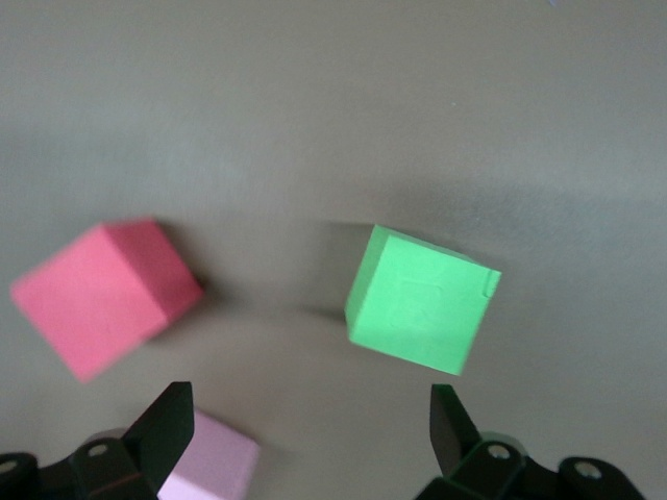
- If the end effector should aim straight at the red block seen at (105, 295), what in-plane move is needed?
(a) right: 0.110 metres, up: 0.037 metres
(b) left: 0.110 metres, down: 0.037 metres
(c) right: 0.110 metres, down: 0.037 metres
(d) left: 0.110 metres, up: 0.037 metres
- d
- Looking at the wrist camera feed, what's the up/down separation between the pink block seen at (210, 463) and the gripper's pointing line?
(a) up: 0.073 metres
(b) down: 0.073 metres
- b
- How far must the fingertips go to be at the green block seen at (422, 300)?
(a) 0.045 metres
(b) 0.080 metres
- b
- Which way, and how far, should the hand shift sideways to be centered on the pink block seen at (210, 463)?
(a) right: 0.068 metres
(b) left: 0.068 metres
- b
- How far in front of the end effector tip, along its axis, is the pink block seen at (210, 463)?
(a) 0.037 metres
(b) 0.076 metres
(c) 0.158 metres
(d) 0.328 metres
- b
